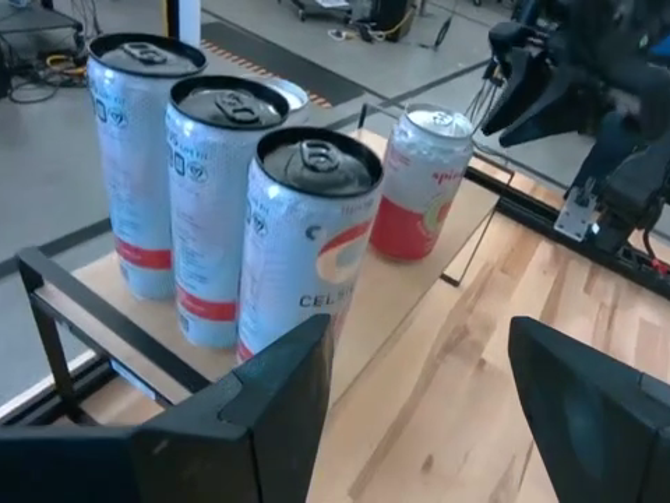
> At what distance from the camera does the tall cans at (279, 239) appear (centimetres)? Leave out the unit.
18.8
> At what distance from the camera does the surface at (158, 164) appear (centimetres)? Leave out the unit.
24.5
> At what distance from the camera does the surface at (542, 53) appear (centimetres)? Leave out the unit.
37.3
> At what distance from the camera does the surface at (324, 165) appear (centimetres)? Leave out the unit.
19.0
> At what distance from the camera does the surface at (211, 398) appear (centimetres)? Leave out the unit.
6.7
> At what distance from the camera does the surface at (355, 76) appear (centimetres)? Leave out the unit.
345.3
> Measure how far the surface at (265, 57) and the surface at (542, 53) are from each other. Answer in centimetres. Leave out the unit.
331.4
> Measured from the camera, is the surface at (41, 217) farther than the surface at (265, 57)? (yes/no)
no
